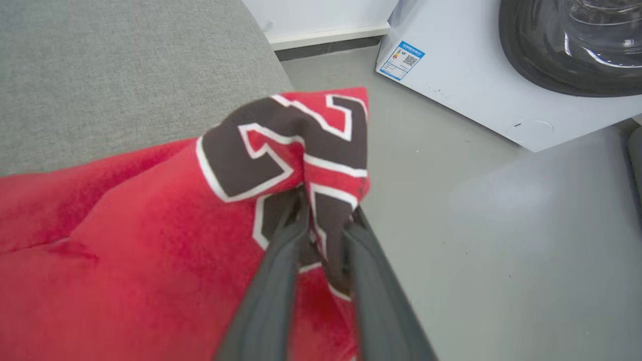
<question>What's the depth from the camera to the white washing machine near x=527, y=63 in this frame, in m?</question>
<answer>about 0.569 m</answer>
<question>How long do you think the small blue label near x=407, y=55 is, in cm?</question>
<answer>about 11.4 cm</answer>
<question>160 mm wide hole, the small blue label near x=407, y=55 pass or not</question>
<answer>yes</answer>
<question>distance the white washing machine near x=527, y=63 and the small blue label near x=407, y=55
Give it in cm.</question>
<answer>about 30.1 cm</answer>
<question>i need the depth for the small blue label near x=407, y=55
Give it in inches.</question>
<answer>about 28.7 in</answer>
